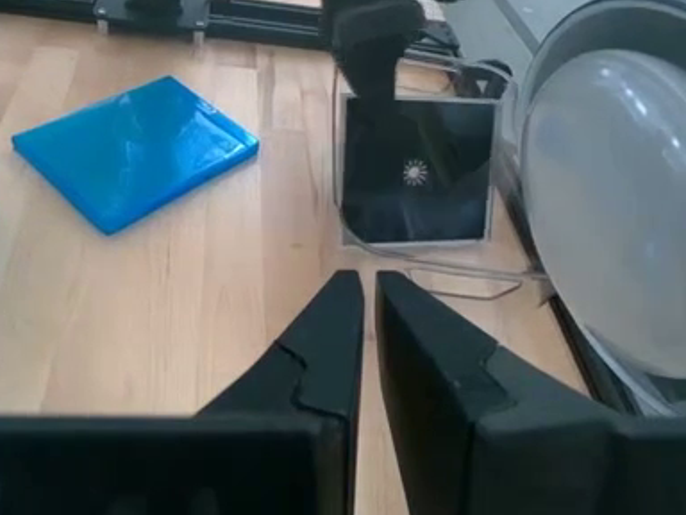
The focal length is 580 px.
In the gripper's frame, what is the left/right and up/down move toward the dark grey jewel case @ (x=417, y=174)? right: 71 mm, then down: 88 mm
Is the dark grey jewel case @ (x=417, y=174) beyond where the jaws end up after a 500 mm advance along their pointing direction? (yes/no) no
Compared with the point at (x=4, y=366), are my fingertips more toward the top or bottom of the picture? top
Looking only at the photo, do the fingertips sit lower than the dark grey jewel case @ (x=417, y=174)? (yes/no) yes
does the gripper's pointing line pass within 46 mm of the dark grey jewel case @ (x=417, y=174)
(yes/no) no
